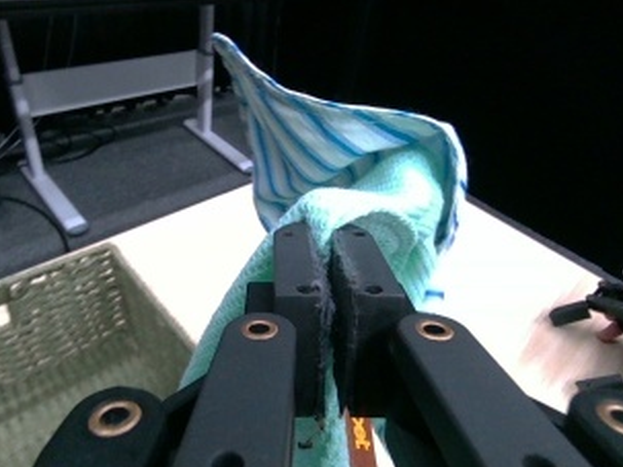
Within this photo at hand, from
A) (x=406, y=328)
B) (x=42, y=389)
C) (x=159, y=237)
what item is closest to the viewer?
(x=406, y=328)

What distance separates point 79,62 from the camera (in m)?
1.735

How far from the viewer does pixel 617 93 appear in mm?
1270

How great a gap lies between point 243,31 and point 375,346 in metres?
2.632

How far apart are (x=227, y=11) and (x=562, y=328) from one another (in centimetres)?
227.1

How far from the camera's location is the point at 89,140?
1.946 metres

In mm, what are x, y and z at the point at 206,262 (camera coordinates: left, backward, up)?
(126, -528, -34)

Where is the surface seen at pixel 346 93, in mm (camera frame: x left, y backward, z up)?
(-138, -1806, 563)

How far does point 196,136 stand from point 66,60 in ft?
2.085

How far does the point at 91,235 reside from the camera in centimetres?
149.7

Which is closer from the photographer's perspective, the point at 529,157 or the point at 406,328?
the point at 406,328

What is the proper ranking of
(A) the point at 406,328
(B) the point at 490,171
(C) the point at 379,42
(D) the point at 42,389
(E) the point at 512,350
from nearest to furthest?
(A) the point at 406,328 → (D) the point at 42,389 → (E) the point at 512,350 → (B) the point at 490,171 → (C) the point at 379,42

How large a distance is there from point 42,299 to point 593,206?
1.539 metres

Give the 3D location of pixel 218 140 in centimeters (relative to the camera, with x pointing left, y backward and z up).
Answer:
(43.5, -206.3, 43.3)

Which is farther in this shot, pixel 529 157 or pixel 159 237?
pixel 529 157

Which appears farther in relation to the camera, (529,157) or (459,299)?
(529,157)

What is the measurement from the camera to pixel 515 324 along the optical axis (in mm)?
542

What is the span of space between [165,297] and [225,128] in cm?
188.5

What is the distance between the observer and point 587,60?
4.252ft

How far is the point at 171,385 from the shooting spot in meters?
0.380

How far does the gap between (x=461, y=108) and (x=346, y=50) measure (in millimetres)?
485

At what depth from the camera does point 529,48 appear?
4.587ft

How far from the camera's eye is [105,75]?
65.38 inches
